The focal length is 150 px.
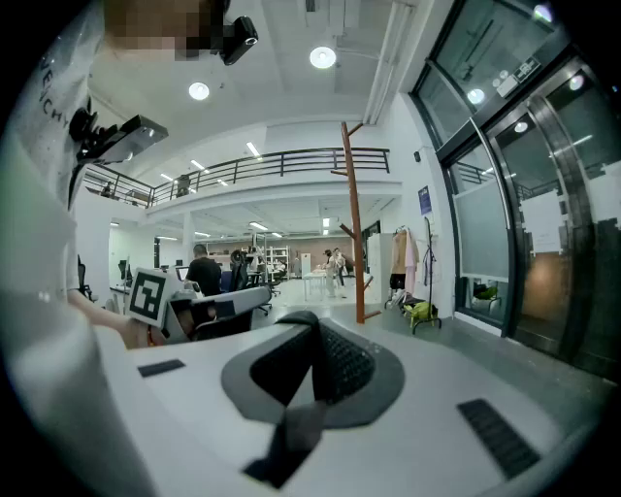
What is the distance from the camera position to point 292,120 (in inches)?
147.20

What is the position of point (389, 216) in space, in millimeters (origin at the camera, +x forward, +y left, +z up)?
(3925, -2199, 857)

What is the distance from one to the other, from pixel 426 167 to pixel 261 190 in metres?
3.528

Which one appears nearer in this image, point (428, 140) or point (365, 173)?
point (428, 140)

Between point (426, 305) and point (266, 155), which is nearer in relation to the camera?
point (426, 305)

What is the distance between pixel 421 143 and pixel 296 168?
2925mm

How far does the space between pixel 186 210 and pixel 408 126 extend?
605.8cm

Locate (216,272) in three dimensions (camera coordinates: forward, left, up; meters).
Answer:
(1.748, 1.300, -0.347)

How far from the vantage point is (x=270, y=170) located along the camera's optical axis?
3649 mm

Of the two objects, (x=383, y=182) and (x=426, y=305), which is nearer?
(x=426, y=305)

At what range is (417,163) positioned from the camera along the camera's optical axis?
2301 millimetres

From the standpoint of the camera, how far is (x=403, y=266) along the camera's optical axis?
2.310 meters

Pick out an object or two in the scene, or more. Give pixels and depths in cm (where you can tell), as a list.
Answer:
- coat rack (356, 230): 59.3 cm
- black strap (290, 431)

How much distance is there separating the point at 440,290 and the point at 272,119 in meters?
6.049

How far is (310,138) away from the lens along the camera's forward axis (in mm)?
3714

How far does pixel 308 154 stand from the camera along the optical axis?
3.595 meters

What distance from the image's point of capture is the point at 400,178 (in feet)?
10.088

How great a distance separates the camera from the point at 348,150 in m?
0.638
